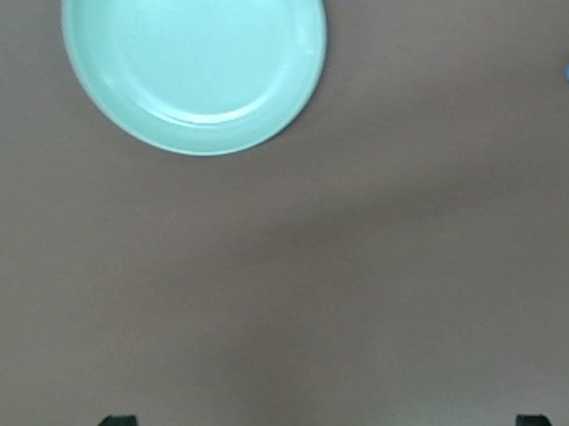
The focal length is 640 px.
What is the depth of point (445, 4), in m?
0.52
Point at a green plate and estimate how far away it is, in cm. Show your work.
Pixel: (194, 27)
Edge pixels: (63, 25), (325, 25)
Size in pixels = 325 - 63 = 262 px
Actual size ≈ 19.8 cm
Distance from the camera = focal length × actual size / size in pixels = 640 × 19.8 / 262 = 48.4 cm
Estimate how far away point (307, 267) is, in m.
0.59
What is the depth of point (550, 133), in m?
0.57
